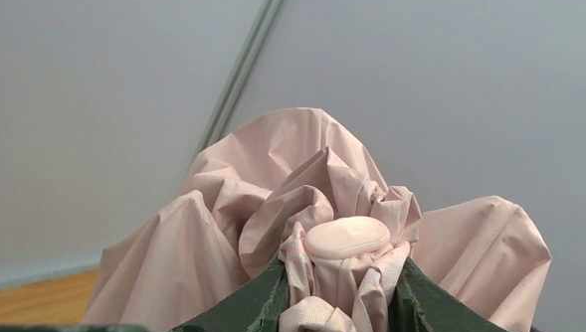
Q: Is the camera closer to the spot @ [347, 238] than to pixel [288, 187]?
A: Yes
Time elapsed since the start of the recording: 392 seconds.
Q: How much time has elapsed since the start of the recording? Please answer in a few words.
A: 392 seconds
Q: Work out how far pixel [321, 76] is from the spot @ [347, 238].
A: 75 cm
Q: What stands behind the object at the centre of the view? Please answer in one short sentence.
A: A plain, pale grey wall-like surface is behind the pink material.
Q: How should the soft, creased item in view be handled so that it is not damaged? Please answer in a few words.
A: Grip gently and avoid snagging it.
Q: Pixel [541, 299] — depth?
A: 64 cm
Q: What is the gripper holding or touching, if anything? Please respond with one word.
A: Fabric
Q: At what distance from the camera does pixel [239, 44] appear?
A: 89 cm
